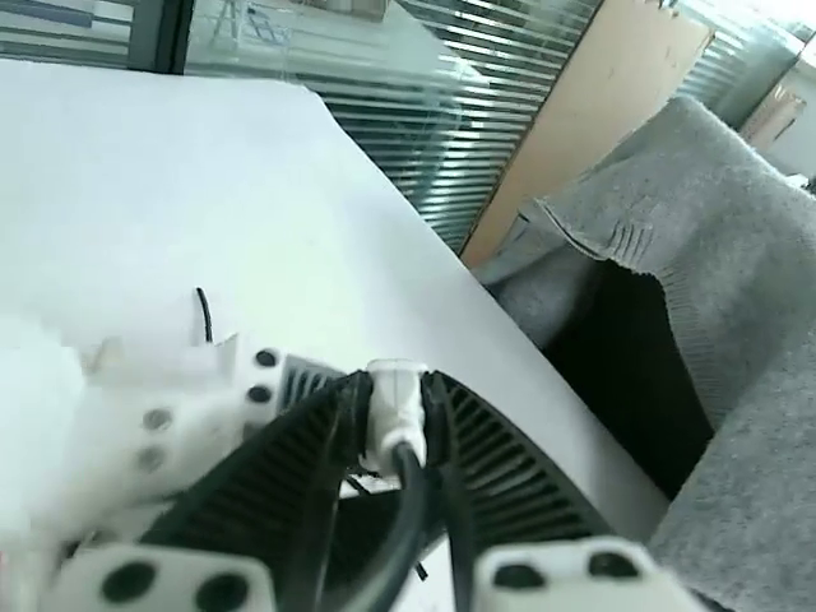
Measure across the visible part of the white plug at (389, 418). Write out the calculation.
Physical span ≈ 1.2 cm
Endpoints: (367, 417), (424, 421)
Span in the image = √((424 - 367)² + (421 - 417)²) = 57 px
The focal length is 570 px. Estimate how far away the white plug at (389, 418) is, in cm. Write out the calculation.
Distance from the camera = focal length × physical span / span in the image = 570 × 1.2 / 57 = 12.0 cm
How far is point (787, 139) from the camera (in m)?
2.16
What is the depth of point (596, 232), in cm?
44.5
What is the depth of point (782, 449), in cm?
34.1
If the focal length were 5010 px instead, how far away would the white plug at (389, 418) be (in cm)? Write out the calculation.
Distance from the camera = focal length × physical span / span in the image = 5010 × 1.2 / 57 = 105.5 cm
